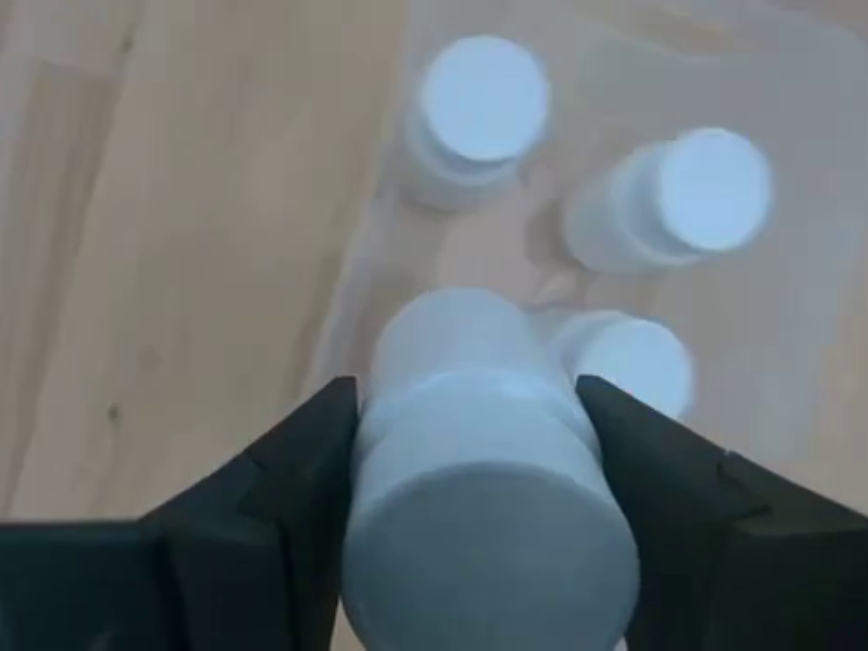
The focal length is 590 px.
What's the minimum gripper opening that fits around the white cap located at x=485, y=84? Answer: 3.9 cm.
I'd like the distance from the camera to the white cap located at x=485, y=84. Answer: 17.2 cm.
